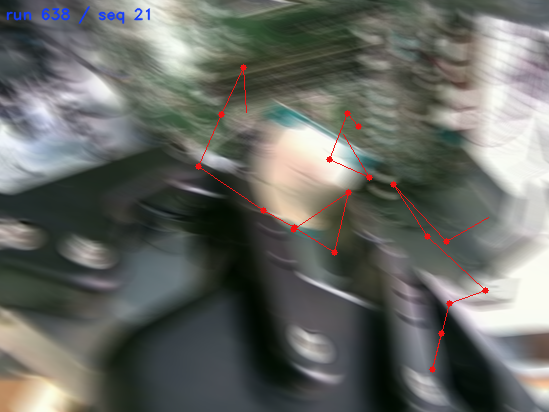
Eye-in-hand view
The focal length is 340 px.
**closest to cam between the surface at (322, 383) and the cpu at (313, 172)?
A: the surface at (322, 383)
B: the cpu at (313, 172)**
A

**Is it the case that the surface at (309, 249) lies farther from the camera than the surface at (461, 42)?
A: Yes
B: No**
A

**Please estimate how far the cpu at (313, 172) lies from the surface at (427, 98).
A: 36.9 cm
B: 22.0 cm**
B

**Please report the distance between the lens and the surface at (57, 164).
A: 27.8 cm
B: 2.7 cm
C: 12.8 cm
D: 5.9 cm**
A

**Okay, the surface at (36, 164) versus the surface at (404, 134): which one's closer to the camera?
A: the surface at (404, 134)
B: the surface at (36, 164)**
B

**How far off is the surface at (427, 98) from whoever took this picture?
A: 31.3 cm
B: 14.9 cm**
A

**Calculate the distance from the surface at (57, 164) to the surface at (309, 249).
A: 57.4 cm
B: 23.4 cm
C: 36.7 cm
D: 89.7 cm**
B

